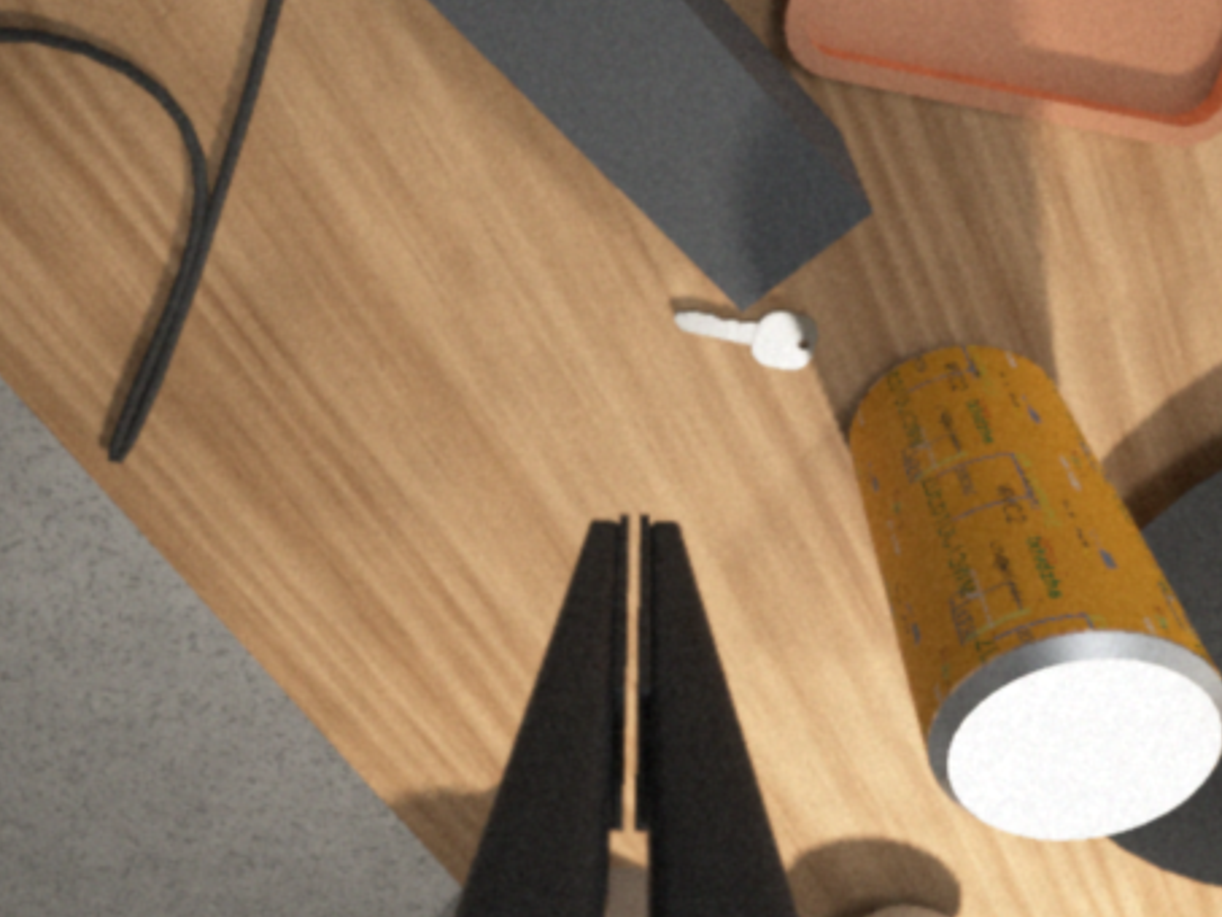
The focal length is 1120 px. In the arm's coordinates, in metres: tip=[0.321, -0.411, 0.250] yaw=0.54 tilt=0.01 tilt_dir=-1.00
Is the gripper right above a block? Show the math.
Block: at (632, 55)
Where the gripper would land: (642, 70)
Gap right in the image: about -0.002 m
Gap up in the image: about 0.003 m
Image right, in the arm's axes = (cos(yaw), sin(yaw)) = (cos(0.54), sin(0.54)) = (0.858, 0.514)
Image up, in the arm's axes = (-sin(yaw), cos(yaw)) = (-0.514, 0.858)
Move = gap right * image right + gap up * image up = -0.002 * (0.858, 0.514) + 0.003 * (-0.514, 0.858) = (-0.003, 0.002) m
Target = tip + move = (0.321, -0.411) + (-0.003, 0.002) = (0.318, -0.409) m
Length of the move = sqrt((-0.003)^2 + 0.002^2) = 0.004 m
Lined up (within 0.02 m)? 0.004 < 0.02, so yes
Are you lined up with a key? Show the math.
Key: at (762, 333)
Where the gripper would land: (642, 70)
Gap right in the image: about 0.037 m
Gap up in the image: about -0.094 m
Image right, in the arm's axes = (cos(yaw), sin(yaw)) = (cos(0.54), sin(0.54)) = (0.858, 0.514)
Image up, in the arm's axes = (-sin(yaw), cos(yaw)) = (-0.514, 0.858)
Move = gap right * image right + gap up * image up = 0.037 * (0.858, 0.514) + (-0.094) * (-0.514, 0.858) = (0.080, -0.062) m
Target = tip + move = (0.321, -0.411) + (0.080, -0.062) = (0.401, -0.473) m
Length of the move = sqrt(0.080^2 + (-0.062)^2) = 0.101 m
Lined up (within 0.02 m)? 0.101 >= 0.02, so no
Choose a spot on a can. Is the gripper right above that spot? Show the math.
Can: at (1029, 602)
Where the gripper would land: (642, 70)
Gap right in the image: about 0.086 m
Gap up in the image: about -0.099 m
Image right, in the arm's axes = (cos(yaw), sin(yaw)) = (cos(0.54), sin(0.54)) = (0.858, 0.514)
Image up, in the arm's axes = (-sin(yaw), cos(yaw)) = (-0.514, 0.858)
Move = gap right * image right + gap up * image up = 0.086 * (0.858, 0.514) + (-0.099) * (-0.514, 0.858) = (0.125, -0.041) m
Target = tip + move = (0.321, -0.411) + (0.125, -0.041) = (0.446, -0.452) m
Length of the move = sqrt(0.125^2 + (-0.041)^2) = 0.132 m
Lined up (within 0.02 m)? 0.132 >= 0.02, so no
